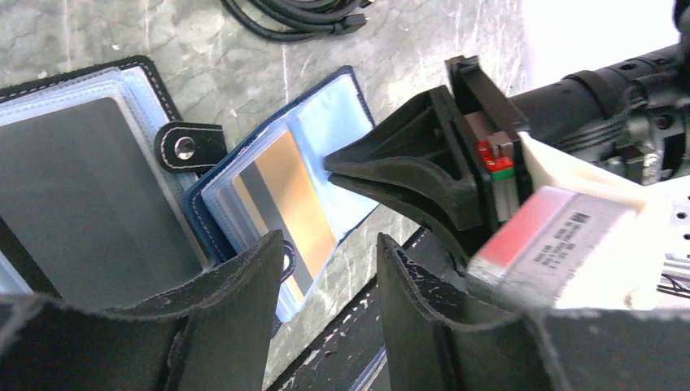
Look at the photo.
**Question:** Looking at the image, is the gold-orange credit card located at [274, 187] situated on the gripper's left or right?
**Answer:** Left

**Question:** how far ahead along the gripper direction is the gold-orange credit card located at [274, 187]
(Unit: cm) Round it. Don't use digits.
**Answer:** Four centimetres

